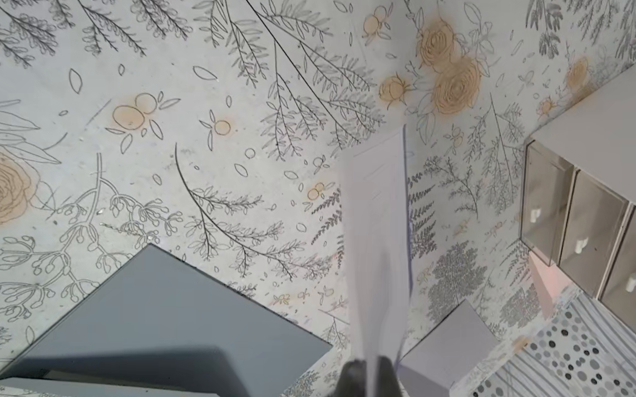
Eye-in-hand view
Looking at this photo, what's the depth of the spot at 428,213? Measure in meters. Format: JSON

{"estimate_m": 0.33}

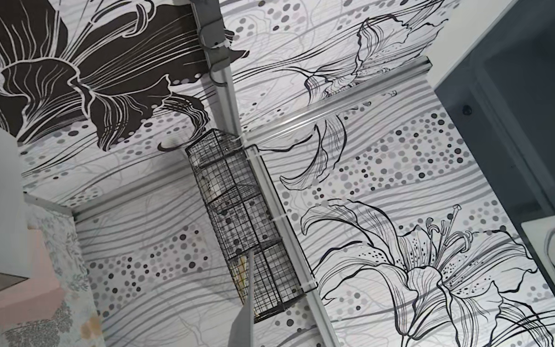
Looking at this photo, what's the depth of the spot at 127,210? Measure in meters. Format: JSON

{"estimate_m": 0.75}

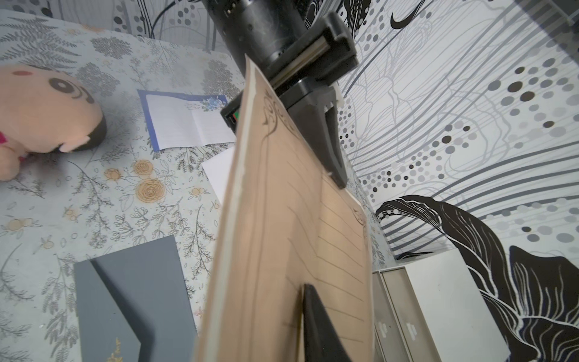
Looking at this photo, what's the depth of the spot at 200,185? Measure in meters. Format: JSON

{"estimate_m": 0.36}

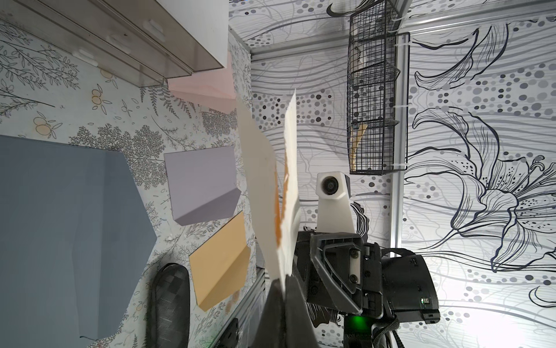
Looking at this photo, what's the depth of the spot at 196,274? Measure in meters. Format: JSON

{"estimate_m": 0.40}

